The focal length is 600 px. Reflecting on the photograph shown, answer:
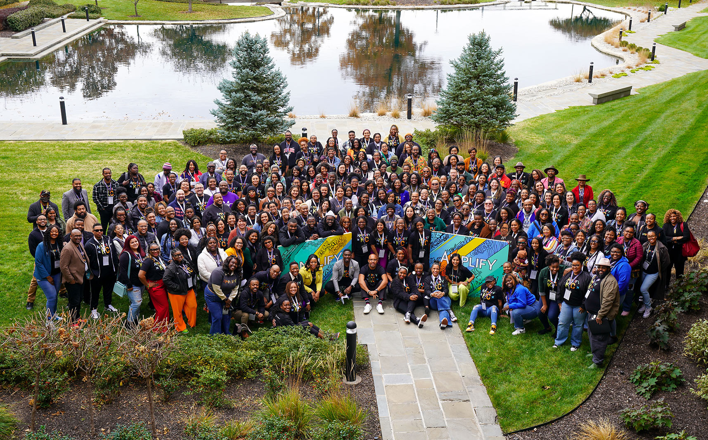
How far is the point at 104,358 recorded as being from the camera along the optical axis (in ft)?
28.6

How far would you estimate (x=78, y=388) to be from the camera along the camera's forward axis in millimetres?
8844

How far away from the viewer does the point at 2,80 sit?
28500 mm

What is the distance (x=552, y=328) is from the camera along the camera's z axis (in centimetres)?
1065

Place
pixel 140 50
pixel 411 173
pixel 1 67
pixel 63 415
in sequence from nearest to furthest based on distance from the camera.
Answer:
pixel 63 415 < pixel 411 173 < pixel 1 67 < pixel 140 50

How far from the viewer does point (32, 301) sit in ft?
36.3

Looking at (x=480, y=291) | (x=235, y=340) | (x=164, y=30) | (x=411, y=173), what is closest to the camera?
(x=235, y=340)

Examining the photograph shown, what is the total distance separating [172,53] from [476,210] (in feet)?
98.4

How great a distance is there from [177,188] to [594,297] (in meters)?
8.71

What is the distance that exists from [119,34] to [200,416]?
4012 cm

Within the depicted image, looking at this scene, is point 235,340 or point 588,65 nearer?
point 235,340

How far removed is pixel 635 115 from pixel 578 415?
1658 centimetres

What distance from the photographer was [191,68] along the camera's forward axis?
33.5 meters

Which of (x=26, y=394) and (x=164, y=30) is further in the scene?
(x=164, y=30)

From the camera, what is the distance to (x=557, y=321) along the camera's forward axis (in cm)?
1036

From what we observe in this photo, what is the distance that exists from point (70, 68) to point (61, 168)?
17229mm

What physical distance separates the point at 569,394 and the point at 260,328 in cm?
516

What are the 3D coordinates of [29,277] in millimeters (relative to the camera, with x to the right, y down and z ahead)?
(-6467, 1153, 11938)

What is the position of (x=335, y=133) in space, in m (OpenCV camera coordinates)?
(-0.49, -2.30, 15.94)

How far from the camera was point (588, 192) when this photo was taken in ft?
43.5

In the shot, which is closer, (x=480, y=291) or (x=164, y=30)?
(x=480, y=291)

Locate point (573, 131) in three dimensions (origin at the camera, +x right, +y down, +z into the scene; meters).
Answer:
(7.69, -3.11, 20.95)

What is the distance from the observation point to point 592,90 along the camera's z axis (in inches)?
1048
